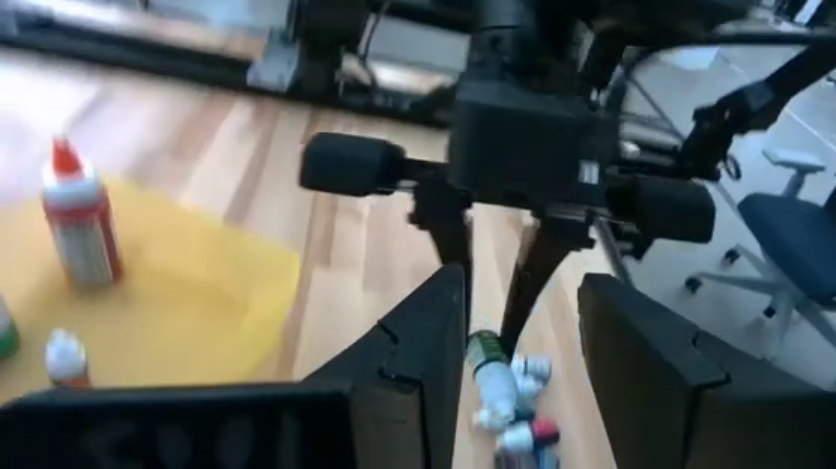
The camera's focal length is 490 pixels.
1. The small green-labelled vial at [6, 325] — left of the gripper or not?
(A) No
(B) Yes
B
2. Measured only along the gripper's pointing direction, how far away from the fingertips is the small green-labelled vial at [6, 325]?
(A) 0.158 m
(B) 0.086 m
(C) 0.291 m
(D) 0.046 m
A
